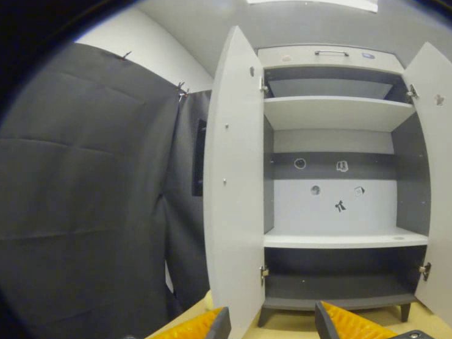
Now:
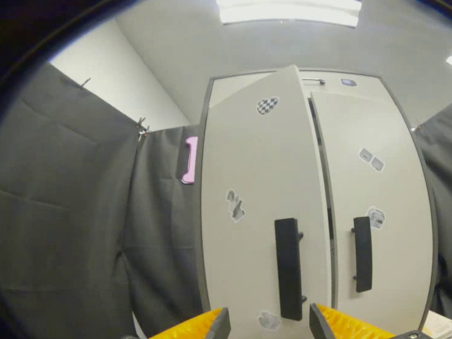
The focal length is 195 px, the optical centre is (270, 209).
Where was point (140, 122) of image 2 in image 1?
[180, 86]
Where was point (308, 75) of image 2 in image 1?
[333, 48]
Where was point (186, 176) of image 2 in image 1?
hidden
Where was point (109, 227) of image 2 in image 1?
[152, 171]
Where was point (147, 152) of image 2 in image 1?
[188, 110]
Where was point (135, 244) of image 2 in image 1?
[175, 187]
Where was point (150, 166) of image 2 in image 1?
[193, 120]
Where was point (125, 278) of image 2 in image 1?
[163, 218]
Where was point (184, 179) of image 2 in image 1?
hidden
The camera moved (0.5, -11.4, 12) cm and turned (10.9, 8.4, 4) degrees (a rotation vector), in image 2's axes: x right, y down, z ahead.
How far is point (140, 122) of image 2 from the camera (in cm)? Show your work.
Match in image 1: (180, 86)
Lens distortion: too large to triangulate
Depth by eye ≈ 102.5 cm
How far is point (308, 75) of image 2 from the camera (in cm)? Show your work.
Match in image 1: (333, 48)
Lens distortion: too large to triangulate
Depth by eye ≈ 40.6 cm
